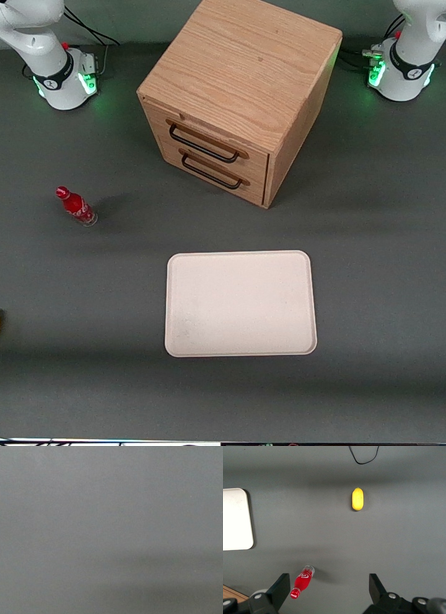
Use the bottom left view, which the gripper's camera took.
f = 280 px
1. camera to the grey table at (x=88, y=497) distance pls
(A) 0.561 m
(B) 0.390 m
A
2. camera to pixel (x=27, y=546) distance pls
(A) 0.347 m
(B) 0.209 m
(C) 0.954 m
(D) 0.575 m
D
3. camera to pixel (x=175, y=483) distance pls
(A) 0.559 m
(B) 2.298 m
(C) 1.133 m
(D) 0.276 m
A
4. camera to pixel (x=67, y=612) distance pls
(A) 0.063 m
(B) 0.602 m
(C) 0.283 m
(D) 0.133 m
B
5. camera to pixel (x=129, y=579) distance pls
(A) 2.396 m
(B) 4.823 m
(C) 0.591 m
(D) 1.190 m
C
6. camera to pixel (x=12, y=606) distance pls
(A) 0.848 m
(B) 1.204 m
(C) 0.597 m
C
